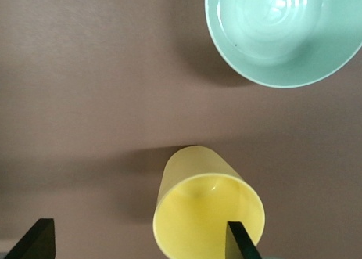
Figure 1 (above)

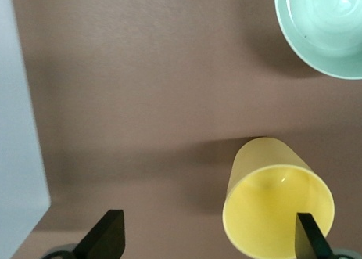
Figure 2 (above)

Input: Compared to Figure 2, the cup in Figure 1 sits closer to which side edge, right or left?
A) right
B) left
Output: B)
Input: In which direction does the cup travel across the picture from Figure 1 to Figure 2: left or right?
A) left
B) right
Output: B)
